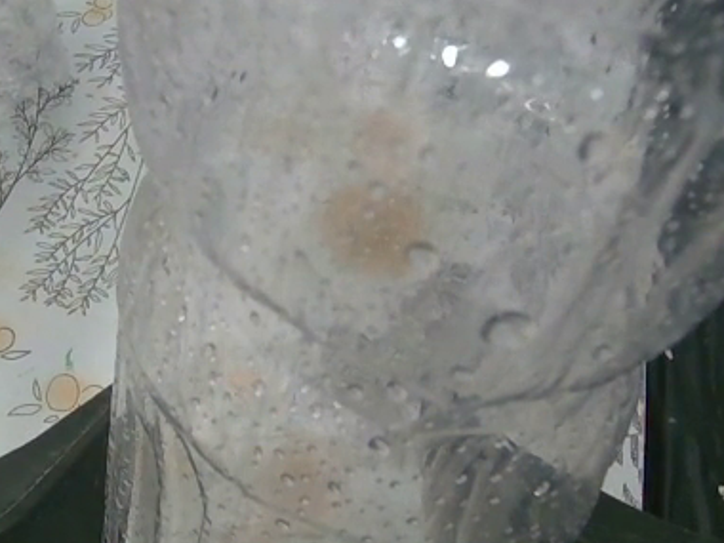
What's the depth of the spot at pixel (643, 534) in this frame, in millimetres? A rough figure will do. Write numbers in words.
Eighty-two millimetres.
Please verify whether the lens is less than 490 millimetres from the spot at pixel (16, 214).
Yes.
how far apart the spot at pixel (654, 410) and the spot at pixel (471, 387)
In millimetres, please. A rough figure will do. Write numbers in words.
Two hundred twenty millimetres.
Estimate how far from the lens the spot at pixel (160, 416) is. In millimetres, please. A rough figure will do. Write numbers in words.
Eighty-two millimetres.
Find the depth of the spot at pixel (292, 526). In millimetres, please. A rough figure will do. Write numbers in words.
Seventy-eight millimetres.
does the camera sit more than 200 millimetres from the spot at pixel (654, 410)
Yes.
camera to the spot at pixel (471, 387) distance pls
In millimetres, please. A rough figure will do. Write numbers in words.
Eighty millimetres.
